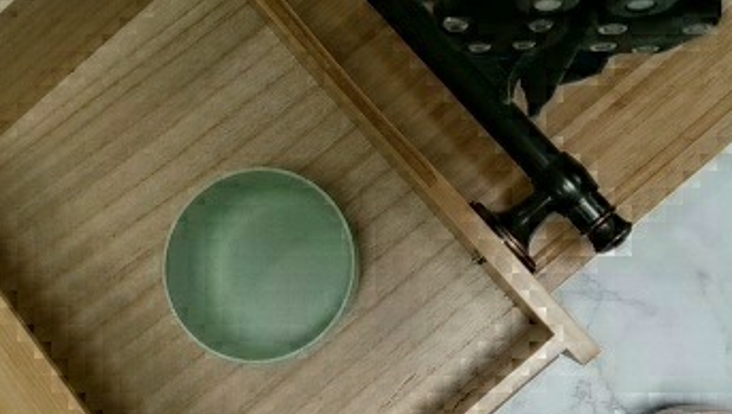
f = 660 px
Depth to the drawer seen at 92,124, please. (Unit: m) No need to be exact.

0.46 m

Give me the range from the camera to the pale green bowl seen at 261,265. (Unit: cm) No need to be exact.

42 cm

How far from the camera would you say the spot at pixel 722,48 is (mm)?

421 mm

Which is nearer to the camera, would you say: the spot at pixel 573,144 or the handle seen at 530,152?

the handle seen at 530,152

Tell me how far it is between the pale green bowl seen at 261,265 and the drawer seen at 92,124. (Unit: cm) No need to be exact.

16 cm

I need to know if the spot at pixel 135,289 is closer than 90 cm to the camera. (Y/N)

Y

